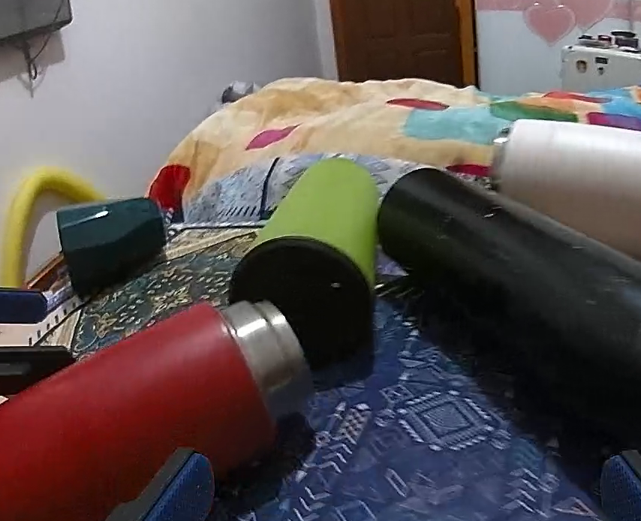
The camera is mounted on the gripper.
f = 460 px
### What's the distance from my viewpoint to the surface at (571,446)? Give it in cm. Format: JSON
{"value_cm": 14.1}

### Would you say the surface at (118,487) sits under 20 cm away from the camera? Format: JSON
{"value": true}

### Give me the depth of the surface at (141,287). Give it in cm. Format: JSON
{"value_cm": 34.2}

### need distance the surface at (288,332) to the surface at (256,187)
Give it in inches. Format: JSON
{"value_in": 18.7}

